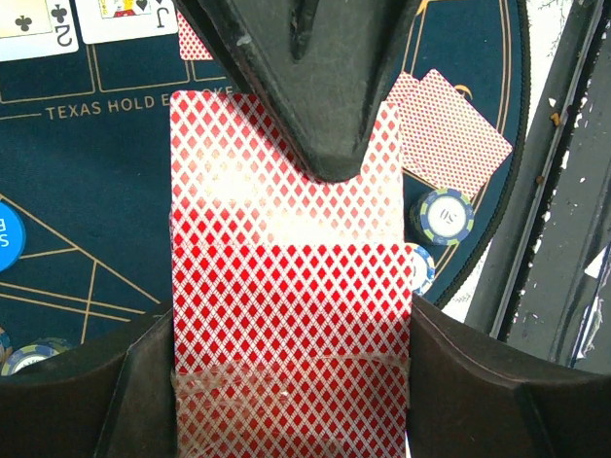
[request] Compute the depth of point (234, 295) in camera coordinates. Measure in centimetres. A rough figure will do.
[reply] The depth is 11 cm.
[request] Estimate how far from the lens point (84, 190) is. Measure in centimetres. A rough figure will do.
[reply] The camera is 28 cm from point (84, 190).
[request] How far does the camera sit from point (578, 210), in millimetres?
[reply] I'd estimate 336 mm.
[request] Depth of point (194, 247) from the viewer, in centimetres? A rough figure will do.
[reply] That's 11 cm.
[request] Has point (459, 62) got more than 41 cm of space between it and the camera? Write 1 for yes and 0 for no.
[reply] 0
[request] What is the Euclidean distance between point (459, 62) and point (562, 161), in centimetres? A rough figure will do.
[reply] approx 12 cm
